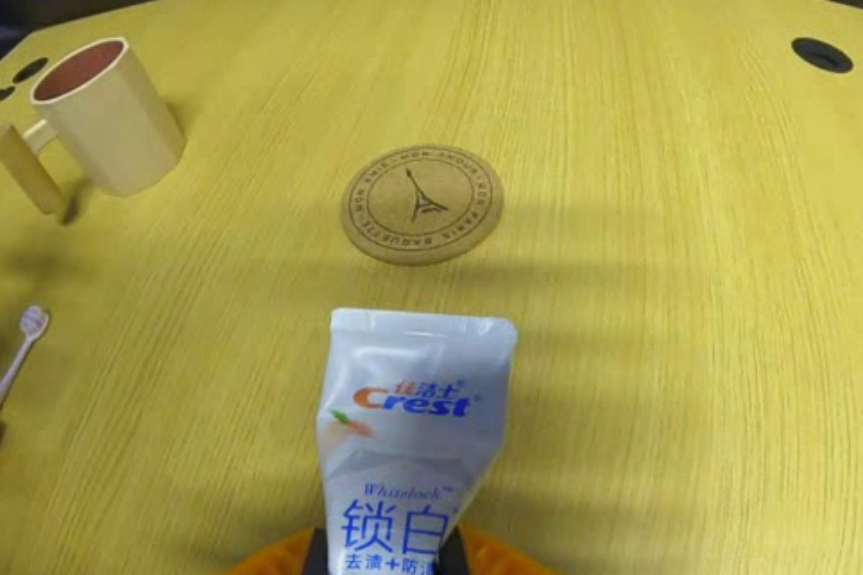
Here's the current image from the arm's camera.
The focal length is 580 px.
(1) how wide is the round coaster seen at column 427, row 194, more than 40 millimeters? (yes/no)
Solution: yes
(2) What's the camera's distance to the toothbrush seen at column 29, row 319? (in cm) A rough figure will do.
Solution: 32
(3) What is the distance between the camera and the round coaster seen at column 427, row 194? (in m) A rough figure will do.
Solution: 0.33
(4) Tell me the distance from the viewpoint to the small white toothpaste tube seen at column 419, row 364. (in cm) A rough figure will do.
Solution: 14
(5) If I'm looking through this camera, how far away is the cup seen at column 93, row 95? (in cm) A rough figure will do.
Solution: 32
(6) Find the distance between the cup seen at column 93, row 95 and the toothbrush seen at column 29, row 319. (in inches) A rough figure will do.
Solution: 7
